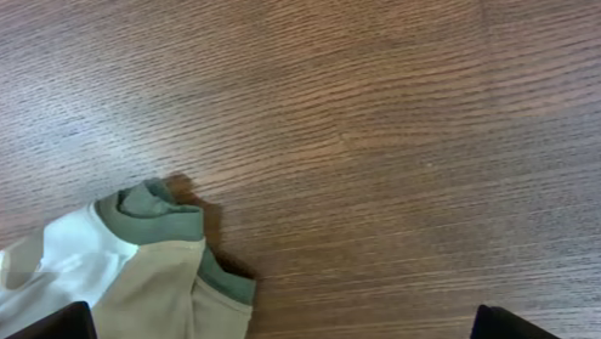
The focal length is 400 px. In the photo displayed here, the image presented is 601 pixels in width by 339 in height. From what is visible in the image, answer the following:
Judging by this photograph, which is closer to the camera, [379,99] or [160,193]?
[379,99]

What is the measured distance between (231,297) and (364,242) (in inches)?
3.18

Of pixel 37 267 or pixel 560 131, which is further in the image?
pixel 37 267

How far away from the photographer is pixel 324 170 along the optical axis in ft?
0.67

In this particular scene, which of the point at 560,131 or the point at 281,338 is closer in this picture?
the point at 560,131

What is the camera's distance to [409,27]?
191 mm

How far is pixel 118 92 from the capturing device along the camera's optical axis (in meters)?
0.22

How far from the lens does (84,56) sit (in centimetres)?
21.6

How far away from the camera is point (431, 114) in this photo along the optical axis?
194 millimetres

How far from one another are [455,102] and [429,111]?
0.01 meters

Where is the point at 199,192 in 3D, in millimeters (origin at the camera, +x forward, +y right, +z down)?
(216, -55, 13)

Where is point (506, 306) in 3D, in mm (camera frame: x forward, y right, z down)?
(200, 105, 70)

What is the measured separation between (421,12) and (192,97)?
0.12 meters

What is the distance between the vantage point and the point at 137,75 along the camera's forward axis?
0.698ft

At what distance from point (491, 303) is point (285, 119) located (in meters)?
0.14

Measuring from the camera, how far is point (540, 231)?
0.19 meters

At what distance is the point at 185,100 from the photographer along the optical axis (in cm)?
21.1

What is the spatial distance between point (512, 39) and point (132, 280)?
0.763 ft

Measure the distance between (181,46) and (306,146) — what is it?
0.277 ft

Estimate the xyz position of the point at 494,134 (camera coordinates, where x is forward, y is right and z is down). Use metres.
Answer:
(0.191, 0.093, -0.017)

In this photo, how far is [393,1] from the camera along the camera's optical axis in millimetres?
190
